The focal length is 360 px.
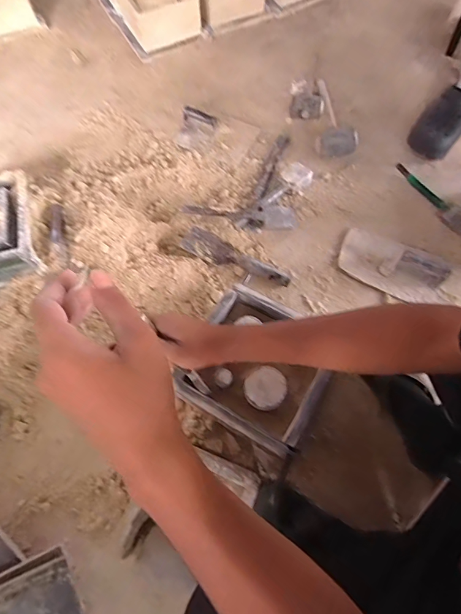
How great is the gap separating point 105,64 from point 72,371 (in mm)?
1242

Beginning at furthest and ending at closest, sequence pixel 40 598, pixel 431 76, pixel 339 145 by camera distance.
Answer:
pixel 431 76, pixel 339 145, pixel 40 598

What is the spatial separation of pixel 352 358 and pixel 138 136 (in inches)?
34.69

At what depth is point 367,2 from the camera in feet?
3.846

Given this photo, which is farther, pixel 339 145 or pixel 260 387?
pixel 339 145

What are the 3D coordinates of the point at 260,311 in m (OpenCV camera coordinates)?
(0.060, 0.009, 0.731)

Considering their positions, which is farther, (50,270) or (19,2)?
(19,2)

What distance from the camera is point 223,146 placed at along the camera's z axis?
1003 millimetres

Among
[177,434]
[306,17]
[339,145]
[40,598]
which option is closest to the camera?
[177,434]

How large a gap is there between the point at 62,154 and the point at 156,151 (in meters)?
0.252

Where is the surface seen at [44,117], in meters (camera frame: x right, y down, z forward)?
(-0.540, -0.549, 1.048)

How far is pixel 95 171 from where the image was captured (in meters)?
0.951

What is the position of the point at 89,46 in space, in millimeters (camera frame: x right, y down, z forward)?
(-460, -848, 1176)

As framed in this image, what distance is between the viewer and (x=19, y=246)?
0.742m

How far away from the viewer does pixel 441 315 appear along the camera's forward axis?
373mm

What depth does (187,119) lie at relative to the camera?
3.341 ft

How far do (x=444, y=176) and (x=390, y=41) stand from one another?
20.49 inches

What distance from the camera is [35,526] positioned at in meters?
0.675

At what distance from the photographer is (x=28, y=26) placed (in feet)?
3.883

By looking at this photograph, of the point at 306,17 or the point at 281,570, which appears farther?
the point at 306,17

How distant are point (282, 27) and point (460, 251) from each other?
0.916 meters

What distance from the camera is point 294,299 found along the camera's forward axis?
831 millimetres

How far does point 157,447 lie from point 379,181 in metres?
0.950
